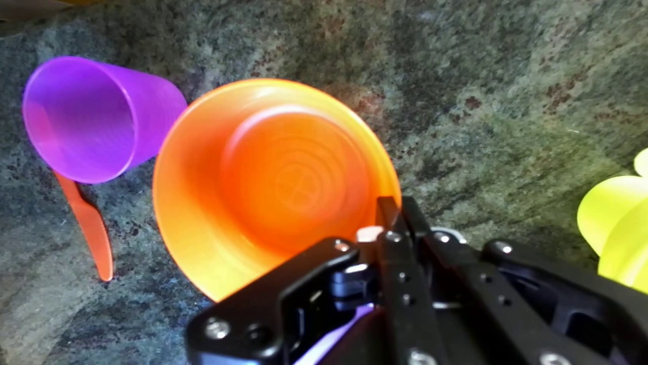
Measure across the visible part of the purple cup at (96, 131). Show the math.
Physical span ≈ 7.7 cm
Edge pixels: (84, 183), (113, 65)
Span in the image = √((113 - 84)² + (183 - 65)²) = 122 px
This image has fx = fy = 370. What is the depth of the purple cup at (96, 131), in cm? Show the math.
Distance = focal length × physical span / span in the image = 370 × 7.7 / 122 = 23.4 cm
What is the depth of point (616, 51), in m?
0.249
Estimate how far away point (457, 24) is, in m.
0.258
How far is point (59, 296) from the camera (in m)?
0.375
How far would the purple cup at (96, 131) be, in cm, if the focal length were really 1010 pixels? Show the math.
Distance = focal length × physical span / span in the image = 1010 × 7.7 / 122 = 63.7 cm
